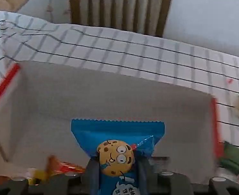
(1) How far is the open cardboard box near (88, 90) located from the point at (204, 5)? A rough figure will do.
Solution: 101cm
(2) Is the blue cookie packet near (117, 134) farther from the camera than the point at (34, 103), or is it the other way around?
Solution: The point at (34, 103)
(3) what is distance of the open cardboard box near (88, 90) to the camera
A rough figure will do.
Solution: 33cm
